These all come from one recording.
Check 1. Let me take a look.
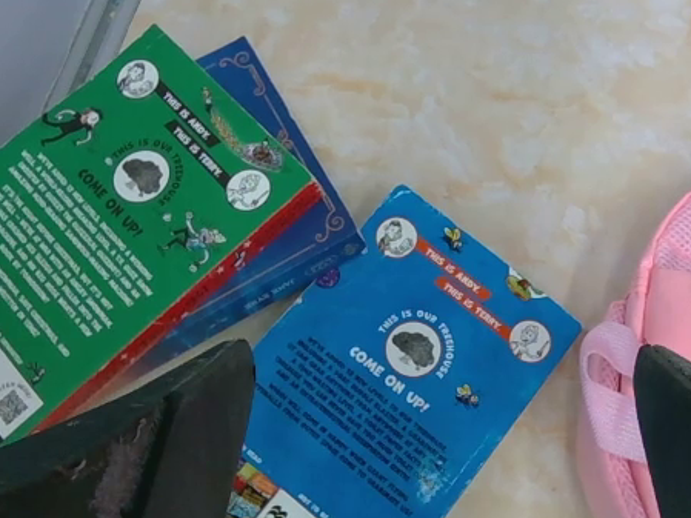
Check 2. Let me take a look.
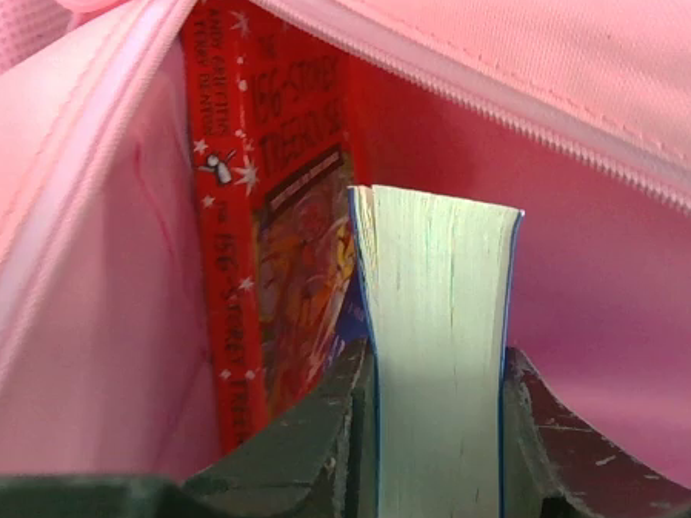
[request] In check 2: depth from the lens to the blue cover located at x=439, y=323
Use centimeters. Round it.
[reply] It's roughly 12 centimetres from the lens.
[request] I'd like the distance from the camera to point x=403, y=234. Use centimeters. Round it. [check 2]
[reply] The camera is 12 centimetres from point x=403, y=234.
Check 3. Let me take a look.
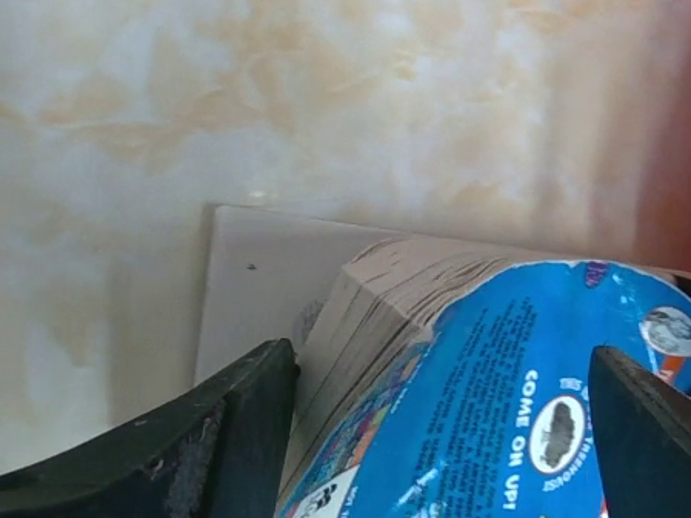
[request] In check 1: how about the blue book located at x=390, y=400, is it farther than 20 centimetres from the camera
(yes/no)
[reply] Yes
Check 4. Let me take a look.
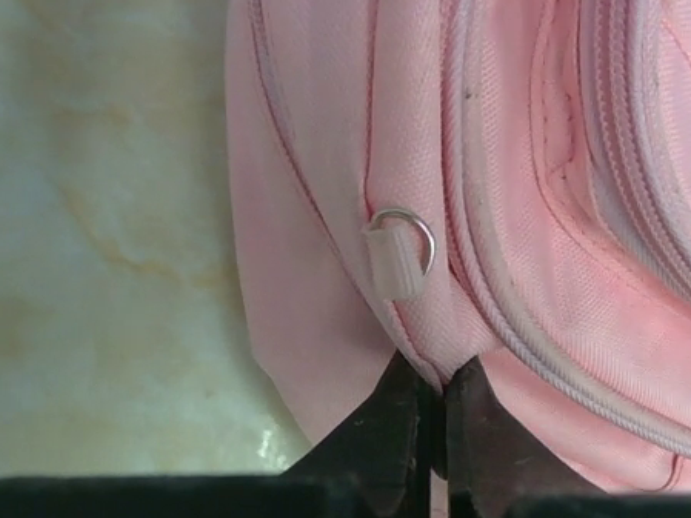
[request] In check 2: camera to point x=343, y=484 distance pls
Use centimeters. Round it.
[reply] I'd say 8 centimetres.
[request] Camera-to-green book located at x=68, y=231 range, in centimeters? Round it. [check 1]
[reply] Roughly 35 centimetres from the viewpoint.
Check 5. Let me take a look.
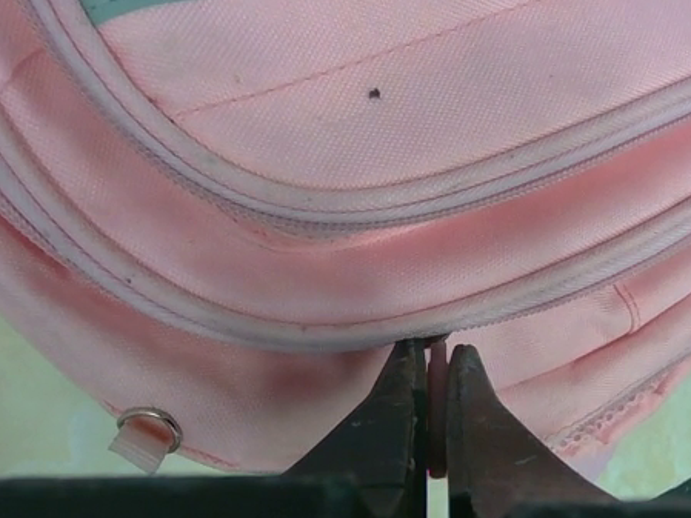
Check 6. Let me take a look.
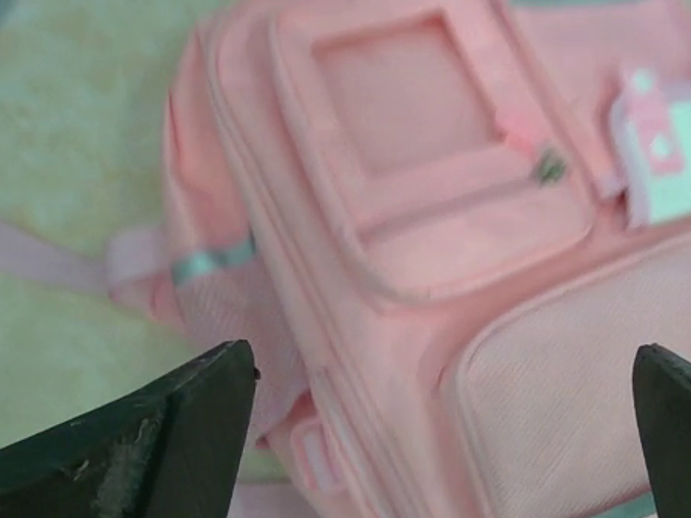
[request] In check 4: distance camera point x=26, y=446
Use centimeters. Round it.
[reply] I'd say 17 centimetres.
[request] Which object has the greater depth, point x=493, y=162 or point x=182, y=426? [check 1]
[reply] Farther: point x=493, y=162
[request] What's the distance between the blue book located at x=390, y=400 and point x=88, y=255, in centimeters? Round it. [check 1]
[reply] Approximately 16 centimetres.
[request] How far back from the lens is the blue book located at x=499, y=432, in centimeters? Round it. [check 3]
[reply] It's 21 centimetres away.
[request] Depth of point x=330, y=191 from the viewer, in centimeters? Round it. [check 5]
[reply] 13 centimetres, roughly.
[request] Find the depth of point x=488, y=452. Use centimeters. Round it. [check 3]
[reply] Its depth is about 21 centimetres.
